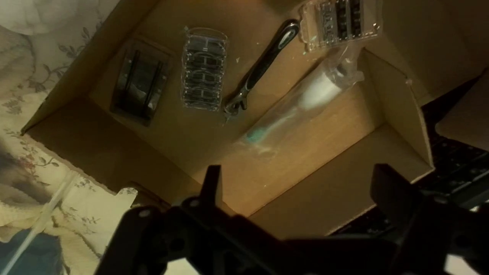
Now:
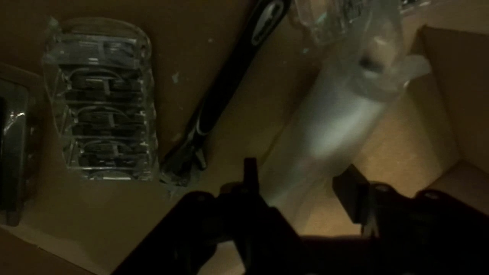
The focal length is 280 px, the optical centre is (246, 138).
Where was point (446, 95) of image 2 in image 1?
[374, 84]
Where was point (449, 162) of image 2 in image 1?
[377, 122]
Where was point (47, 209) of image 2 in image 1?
[159, 122]
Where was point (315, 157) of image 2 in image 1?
[303, 107]
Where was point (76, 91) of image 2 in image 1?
[190, 61]
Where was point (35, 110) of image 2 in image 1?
[170, 69]
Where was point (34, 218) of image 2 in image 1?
[151, 126]
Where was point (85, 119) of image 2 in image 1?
[191, 76]
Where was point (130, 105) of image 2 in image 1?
[216, 71]
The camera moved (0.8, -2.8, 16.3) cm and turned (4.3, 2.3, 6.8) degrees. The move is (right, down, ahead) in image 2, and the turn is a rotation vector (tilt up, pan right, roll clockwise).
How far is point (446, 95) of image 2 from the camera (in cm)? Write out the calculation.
Same point in image 1: (374, 84)
Lens distortion: small
With the camera's turn undone = (374, 84) rotated by (-4.3, -2.3, -6.8) degrees = (353, 93)
Disparity in x = 353 - 446 = -93 px
Pixels from centre = 353 - 246 = 107 px
Depth = (focal length · move right - pixels from centre · move ahead) / disparity = (280 · 0.8 - 107 · 16.3) / (-93) = (224 - 1744.1) / (-93) = -1520.1 / (-93) = 16.3 cm
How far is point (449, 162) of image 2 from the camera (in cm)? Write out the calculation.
Same point in image 1: (377, 122)
Lens distortion: small
With the camera's turn undone = (377, 122) rotated by (-4.3, -2.3, -6.8) degrees = (362, 129)
Disparity in x = 362 - 449 = -87 px
Pixels from centre = 362 - 246 = 116 px
Depth = (focal length · move right - pixels from centre · move ahead) / disparity = (280 · 0.8 - 116 · 16.3) / (-87) = (224 - 1890.8) / (-87) = -1666.8 / (-87) = 19.2 cm
